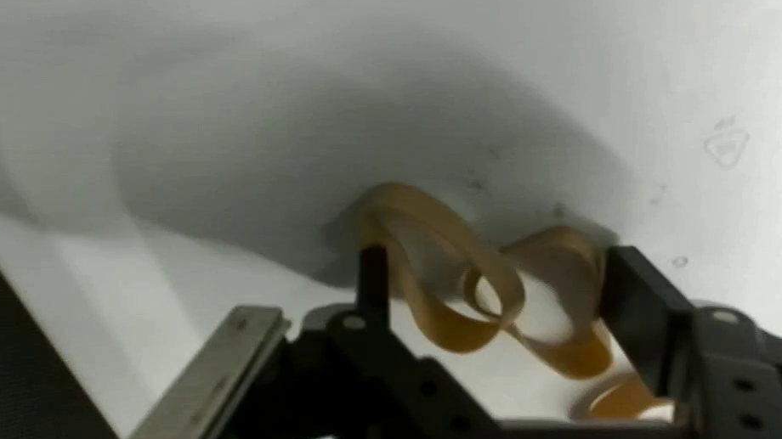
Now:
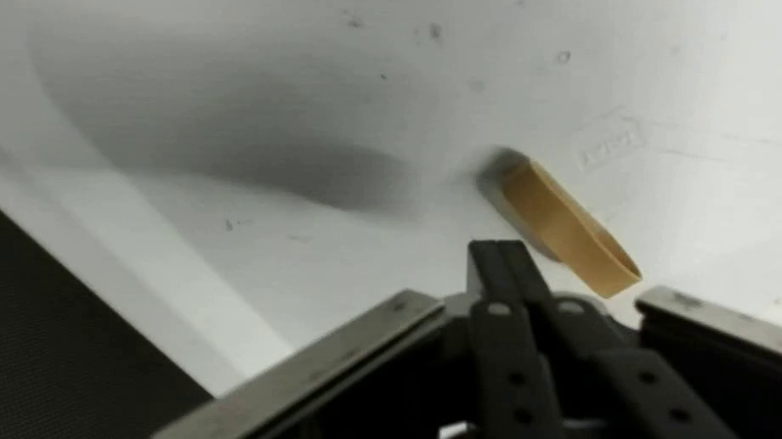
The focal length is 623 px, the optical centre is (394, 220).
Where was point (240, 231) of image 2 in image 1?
hidden
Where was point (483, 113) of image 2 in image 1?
[530, 302]
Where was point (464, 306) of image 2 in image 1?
on the gripper
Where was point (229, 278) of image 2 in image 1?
hidden
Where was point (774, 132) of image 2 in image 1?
out of view
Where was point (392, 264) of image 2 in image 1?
hidden
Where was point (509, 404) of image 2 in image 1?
on the gripper
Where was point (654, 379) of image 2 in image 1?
on the gripper
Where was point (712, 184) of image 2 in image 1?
hidden
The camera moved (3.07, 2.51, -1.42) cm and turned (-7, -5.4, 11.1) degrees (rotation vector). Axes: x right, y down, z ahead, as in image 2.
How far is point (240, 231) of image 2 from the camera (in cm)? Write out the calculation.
Same point in image 1: hidden, so can't triangulate
Estimated depth ≈ 21.7 cm
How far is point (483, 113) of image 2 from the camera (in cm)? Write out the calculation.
Same point in image 1: (530, 302)
Lens distortion: small
Corrected for the turn = (530, 302) rotated by (7, 5.4, -11.1) degrees = (598, 193)
Shift in x = 598 − 483 = 115 px
Pixels from centre = 598 − 394 = 204 px
Depth = (focal length × move right − pixels from centre × move ahead) ÷ shift = (623 × 3.07 − 204 × (-1.42)) ÷ 115 = (1912.61 − (-289.68)) ÷ 115 = 2202.29 ÷ 115 = 19.2 cm
